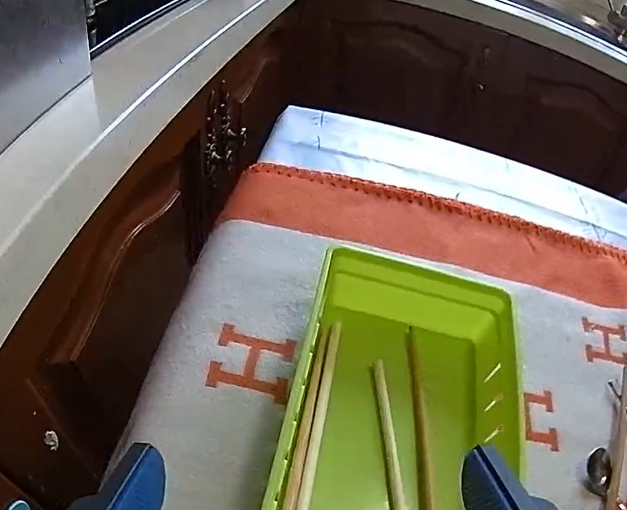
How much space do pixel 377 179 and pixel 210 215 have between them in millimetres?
212

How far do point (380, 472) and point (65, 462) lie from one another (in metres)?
0.236

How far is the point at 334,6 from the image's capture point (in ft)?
2.508

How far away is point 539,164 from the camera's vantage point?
2.877 ft

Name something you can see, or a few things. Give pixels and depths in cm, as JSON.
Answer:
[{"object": "lime green tray", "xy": [497, 346], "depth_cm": 26.7}, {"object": "white counter", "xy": [15, 205], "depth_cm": 20.1}]

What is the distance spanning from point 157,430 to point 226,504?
0.055 metres

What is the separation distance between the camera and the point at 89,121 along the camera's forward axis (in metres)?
0.261

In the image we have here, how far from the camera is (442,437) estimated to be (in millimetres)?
248

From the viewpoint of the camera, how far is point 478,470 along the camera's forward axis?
0.098 m

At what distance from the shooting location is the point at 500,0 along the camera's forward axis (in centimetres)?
76.8

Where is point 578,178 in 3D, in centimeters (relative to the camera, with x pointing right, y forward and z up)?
(54.1, 87.2, 17.4)

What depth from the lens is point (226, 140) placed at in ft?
1.794

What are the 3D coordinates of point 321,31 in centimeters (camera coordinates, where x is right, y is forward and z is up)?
(1.6, 80.2, 40.7)

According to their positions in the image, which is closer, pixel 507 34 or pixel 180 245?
pixel 180 245

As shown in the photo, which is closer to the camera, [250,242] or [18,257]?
[18,257]

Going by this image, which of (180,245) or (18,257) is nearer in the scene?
(18,257)

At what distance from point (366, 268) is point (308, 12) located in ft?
2.174

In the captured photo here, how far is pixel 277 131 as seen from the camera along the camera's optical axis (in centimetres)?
46.6
